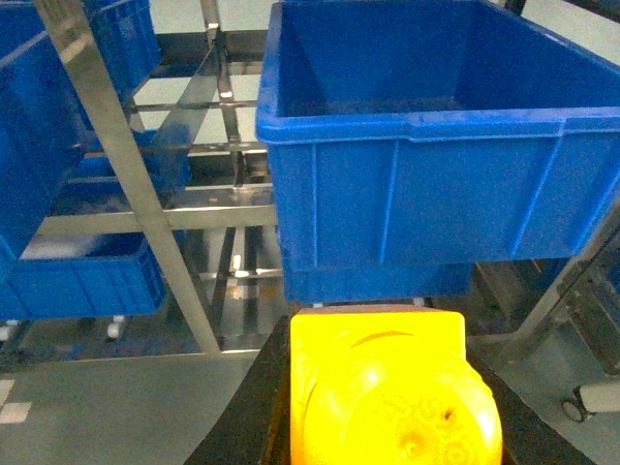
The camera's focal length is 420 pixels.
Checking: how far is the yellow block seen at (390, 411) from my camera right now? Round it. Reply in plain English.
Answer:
Somewhere near 6cm.
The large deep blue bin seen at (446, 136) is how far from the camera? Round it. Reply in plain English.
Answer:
It's 30cm away.
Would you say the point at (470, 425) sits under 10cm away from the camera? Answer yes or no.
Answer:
yes
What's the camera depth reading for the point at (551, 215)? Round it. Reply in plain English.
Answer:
38cm.
